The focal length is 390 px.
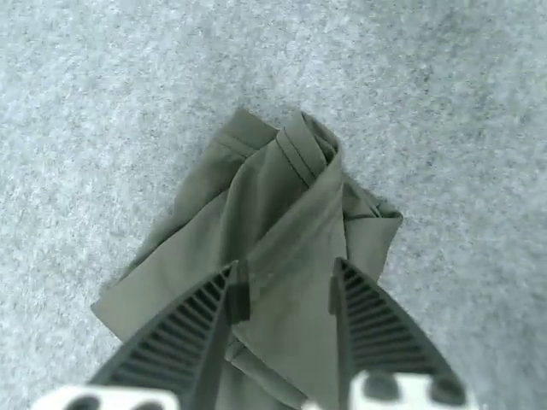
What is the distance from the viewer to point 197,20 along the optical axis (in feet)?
0.909

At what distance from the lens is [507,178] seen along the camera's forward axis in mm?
229

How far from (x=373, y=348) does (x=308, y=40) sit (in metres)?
0.226

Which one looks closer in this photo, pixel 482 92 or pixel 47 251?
pixel 482 92

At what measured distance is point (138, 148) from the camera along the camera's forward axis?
26.9 centimetres

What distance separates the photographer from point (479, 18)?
0.247m

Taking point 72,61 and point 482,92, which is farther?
point 72,61

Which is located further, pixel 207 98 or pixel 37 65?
pixel 37 65

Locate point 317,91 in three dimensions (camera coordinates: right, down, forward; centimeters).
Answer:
(3.0, -7.6, 25.6)

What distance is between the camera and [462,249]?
22.7cm

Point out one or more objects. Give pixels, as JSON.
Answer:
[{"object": "olive shirt", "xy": [291, 206]}]

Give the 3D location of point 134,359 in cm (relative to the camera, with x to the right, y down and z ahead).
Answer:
(-3.1, 3.4, 8.6)

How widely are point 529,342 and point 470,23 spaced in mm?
196

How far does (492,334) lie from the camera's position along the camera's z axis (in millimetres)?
216

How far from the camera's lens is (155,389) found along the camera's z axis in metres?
0.079

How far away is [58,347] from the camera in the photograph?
0.841ft

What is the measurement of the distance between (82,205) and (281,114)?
151 mm

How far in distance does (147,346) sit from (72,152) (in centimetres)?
22.9
